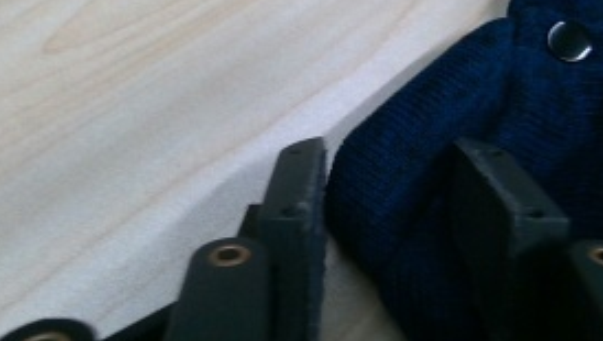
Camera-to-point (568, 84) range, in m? Approximately 0.099 m.
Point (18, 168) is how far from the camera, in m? It's roughly 0.114 m from the lens.
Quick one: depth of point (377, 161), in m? I'd say 0.091 m.
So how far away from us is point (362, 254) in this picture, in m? Approximately 0.095 m.
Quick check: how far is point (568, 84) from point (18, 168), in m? Straight line: 0.124 m.
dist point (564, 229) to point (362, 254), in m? Best guess: 0.039 m.
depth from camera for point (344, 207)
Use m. 0.091 m or so.
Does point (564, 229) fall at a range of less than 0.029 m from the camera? no
